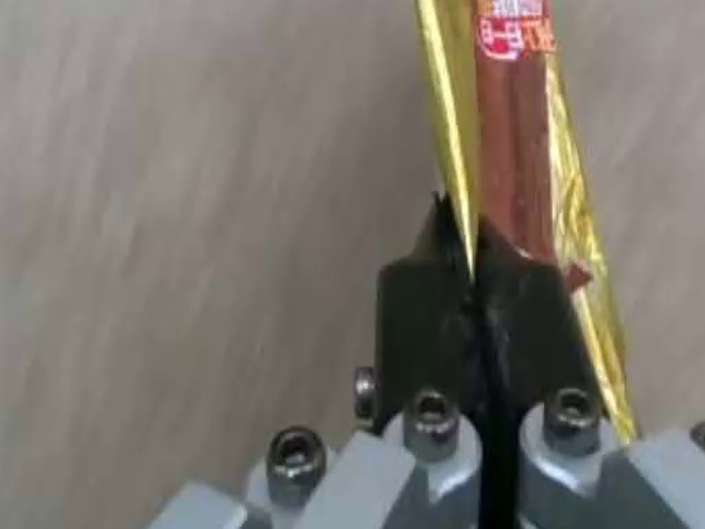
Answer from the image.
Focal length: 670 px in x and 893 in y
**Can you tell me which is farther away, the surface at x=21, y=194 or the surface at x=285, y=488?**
The surface at x=21, y=194.

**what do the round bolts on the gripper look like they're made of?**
shiny metal

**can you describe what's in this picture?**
a gripper with black fingertips and grey metal parts is holding a shiny gold and reddish-brown wrapper over a blurry greyish-brown surface.

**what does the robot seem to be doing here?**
gripping a wrapped item

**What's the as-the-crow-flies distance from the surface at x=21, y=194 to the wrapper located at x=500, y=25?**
13.0cm.

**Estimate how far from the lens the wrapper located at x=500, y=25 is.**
13.5cm.

